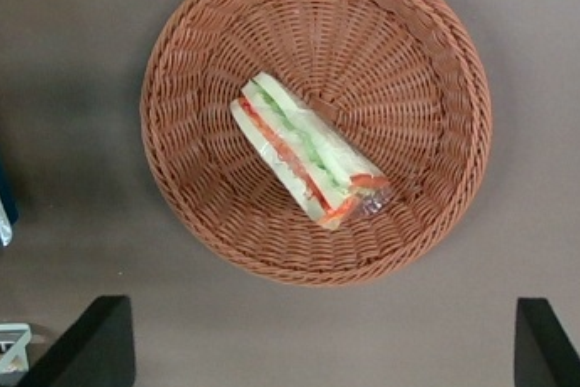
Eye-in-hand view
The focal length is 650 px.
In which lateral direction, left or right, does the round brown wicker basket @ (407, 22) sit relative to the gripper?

Confirmed: right.

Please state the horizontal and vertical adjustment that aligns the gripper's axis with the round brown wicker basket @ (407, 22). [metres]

Move 0.040 metres to the right and 0.050 metres up.

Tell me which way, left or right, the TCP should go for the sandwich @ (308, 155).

Left!

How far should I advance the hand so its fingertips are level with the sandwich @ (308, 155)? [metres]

Approximately 0.337 metres.

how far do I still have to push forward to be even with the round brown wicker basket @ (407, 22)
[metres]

Roughly 0.404 metres ahead of the tips.

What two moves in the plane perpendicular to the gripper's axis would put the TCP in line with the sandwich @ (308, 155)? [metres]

To line the gripper up with the sandwich @ (308, 155) in its own frame, it should move 0.039 metres to the left and 0.048 metres down.

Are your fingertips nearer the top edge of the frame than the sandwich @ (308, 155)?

No.

